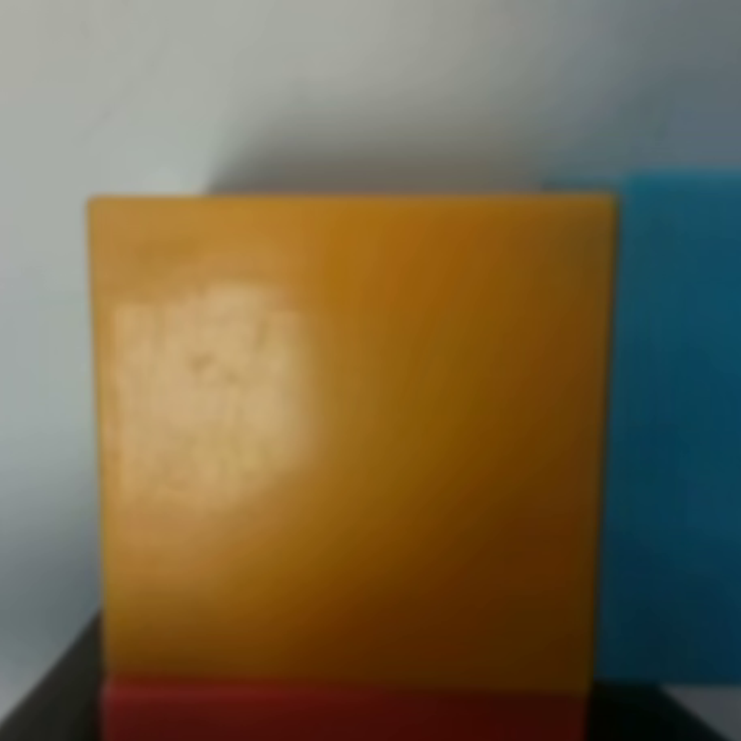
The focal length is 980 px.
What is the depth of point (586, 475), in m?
0.078
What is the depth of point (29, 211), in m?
0.108
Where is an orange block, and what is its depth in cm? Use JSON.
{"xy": [352, 385], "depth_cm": 7.8}
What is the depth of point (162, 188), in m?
0.107
